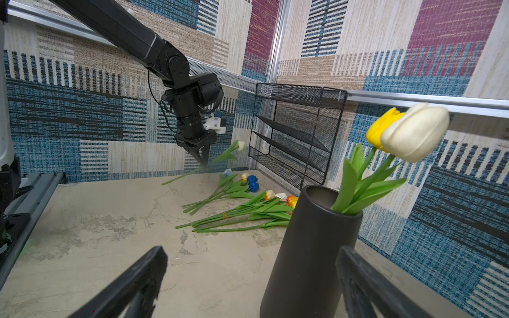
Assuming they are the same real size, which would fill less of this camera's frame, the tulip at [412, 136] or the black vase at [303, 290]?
the black vase
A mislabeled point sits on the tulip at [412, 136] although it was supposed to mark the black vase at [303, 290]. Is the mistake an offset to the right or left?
right
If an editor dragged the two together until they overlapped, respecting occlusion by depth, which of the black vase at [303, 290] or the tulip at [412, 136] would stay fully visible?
the tulip
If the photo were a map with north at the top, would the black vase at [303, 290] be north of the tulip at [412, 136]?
no
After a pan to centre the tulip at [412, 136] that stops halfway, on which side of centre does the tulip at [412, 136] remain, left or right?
right
